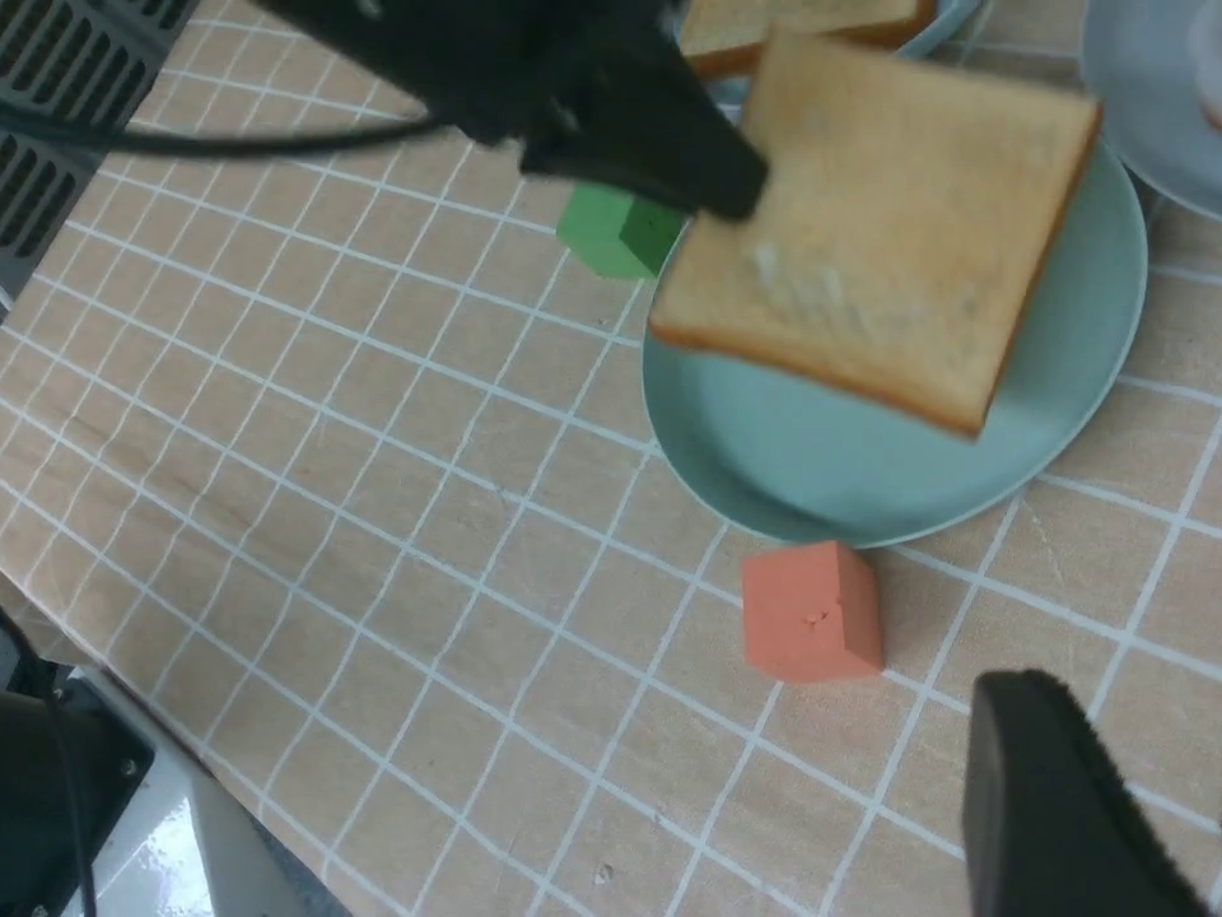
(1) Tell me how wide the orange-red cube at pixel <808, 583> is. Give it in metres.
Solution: roughly 0.04 m
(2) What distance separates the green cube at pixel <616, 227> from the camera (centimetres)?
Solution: I'd say 47 cm.
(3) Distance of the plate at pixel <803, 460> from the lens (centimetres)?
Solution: Approximately 42 cm.
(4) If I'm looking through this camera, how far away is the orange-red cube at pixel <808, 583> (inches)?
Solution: 14 in.
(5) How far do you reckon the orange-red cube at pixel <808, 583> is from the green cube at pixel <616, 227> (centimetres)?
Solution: Just about 18 cm.
